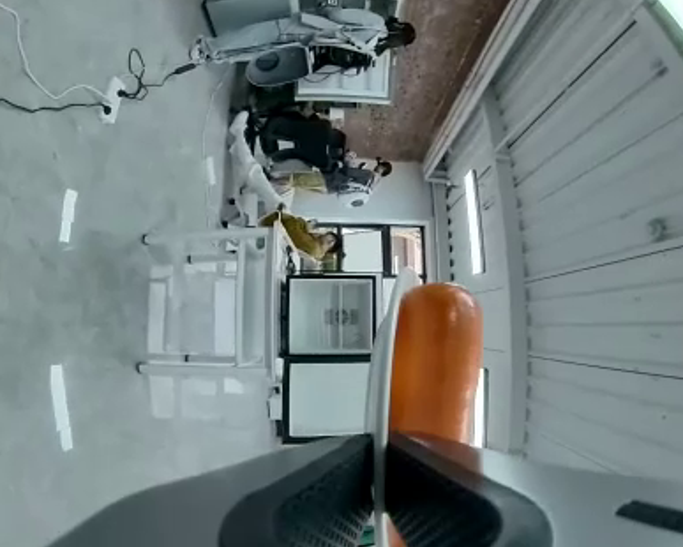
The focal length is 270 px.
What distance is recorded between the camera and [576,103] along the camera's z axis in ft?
4.686

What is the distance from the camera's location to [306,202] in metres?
4.215

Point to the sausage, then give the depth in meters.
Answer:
[431, 360], 0.103 meters

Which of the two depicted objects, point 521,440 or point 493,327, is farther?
point 493,327

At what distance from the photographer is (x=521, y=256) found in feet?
7.082

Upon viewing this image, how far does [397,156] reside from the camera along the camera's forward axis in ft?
13.768

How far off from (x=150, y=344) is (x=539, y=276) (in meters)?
2.855

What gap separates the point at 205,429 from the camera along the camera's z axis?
167.3 centimetres

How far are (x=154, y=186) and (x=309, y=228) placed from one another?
4.321ft

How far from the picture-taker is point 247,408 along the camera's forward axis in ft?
8.497

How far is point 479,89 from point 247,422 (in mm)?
4252

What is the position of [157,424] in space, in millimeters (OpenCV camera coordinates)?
(-1031, 789, 1190)

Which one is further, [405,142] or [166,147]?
[405,142]

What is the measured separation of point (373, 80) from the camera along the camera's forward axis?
1873 mm

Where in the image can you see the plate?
[378, 385]

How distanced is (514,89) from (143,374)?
3.842 metres

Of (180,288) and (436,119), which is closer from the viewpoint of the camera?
(180,288)

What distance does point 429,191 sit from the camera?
423.6 centimetres

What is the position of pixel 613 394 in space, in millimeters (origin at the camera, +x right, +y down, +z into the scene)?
(1719, 732, 1074)
